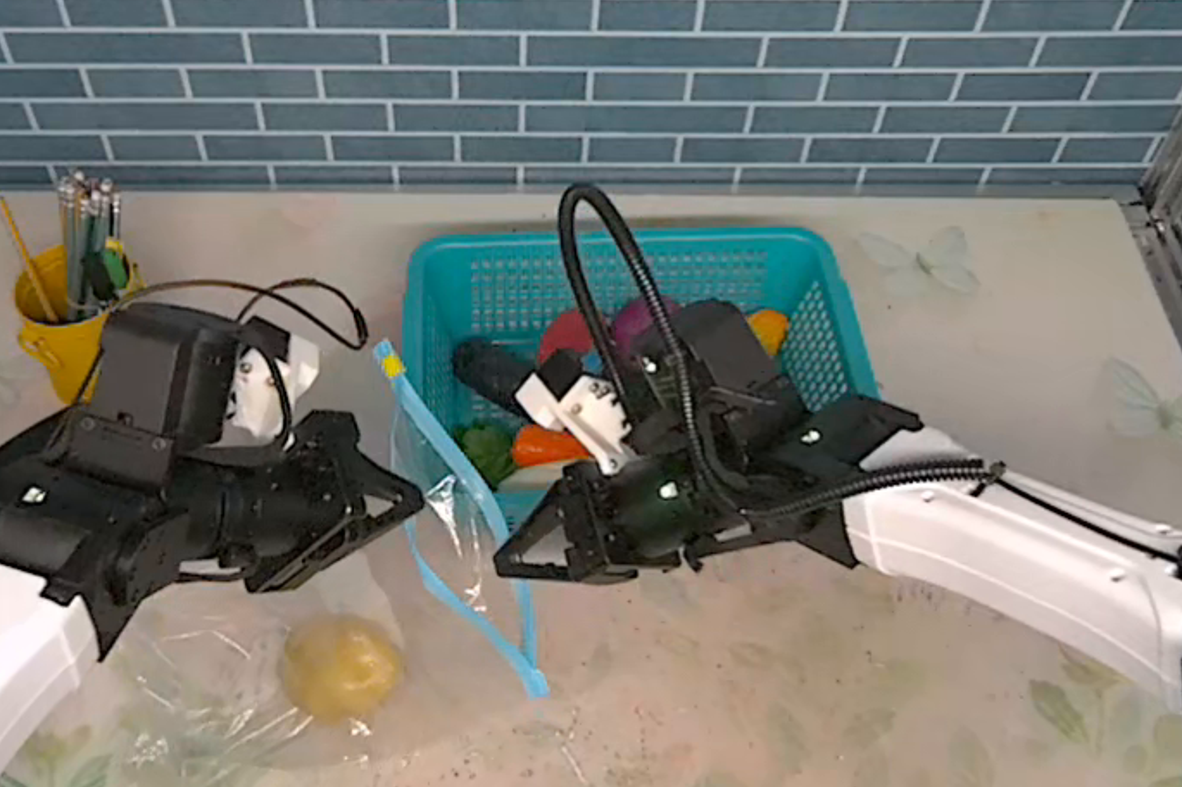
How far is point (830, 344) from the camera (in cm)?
101.5
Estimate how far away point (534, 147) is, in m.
1.24
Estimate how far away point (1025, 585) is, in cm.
55.1
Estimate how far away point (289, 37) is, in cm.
112.8
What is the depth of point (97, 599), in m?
0.53
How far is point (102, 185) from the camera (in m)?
0.99
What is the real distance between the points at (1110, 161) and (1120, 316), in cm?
17.3
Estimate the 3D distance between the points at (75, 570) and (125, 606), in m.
0.04
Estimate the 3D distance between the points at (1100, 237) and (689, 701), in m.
0.64
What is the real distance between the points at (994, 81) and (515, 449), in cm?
57.1
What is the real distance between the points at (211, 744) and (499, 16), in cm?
63.5
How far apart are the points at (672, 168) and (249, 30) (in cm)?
42.6
